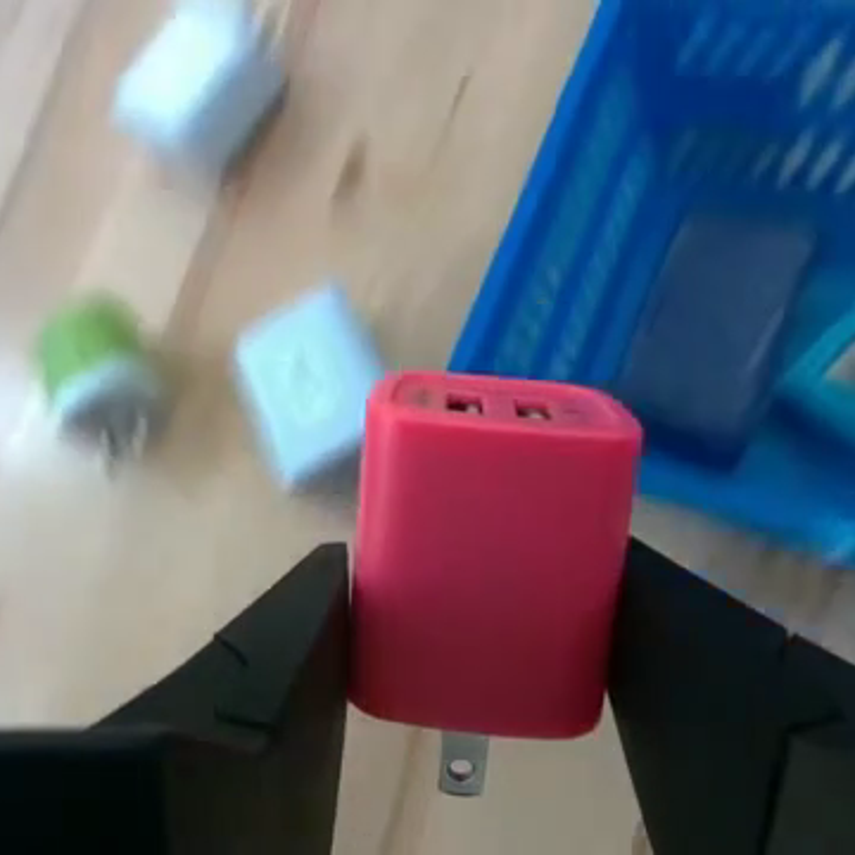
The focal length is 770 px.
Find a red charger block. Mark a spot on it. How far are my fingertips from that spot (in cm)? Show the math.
Where the fingertips would meet: pixel (482, 568), depth ~ 11.0 cm
Red charger block: pixel (492, 552), depth ~ 8.7 cm
Ahead = object depth - fingertip depth = 8.7 - 11.0 = -2.3 cm
Right of the fingertips ~ -0.1 cm
Down from the fingertips ~ -0.6 cm
Total distance = sqrt(ahead**2 + right**2 + down**2) = sqrt((-2.3)**2 + (-0.1)**2 + (-0.6)**2) = 2.4 cm
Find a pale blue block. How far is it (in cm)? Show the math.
Pixel: (305, 407)
Edges: (251, 417), (374, 350)
Span in pixels = sqrt((374 - 251)**2 + (417 - 350)**2) = 140 px
Actual span ~ 3.7 cm
Depth = focal length * actual span / span in pixels = 770 * 3.7 / 140 = 20.4 cm
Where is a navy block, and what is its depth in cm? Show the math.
Pixel: (718, 331)
Edges: (671, 449), (755, 221)
Span in pixels = sqrt((755 - 671)**2 + (449 - 221)**2) = 243 px
Actual span ~ 6.0 cm
Depth = focal length * actual span / span in pixels = 770 * 6.0 / 243 = 19.0 cm
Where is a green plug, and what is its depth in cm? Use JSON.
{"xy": [89, 369], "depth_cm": 21.8}
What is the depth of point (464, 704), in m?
0.091
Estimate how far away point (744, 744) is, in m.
0.066
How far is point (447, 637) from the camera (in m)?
0.090
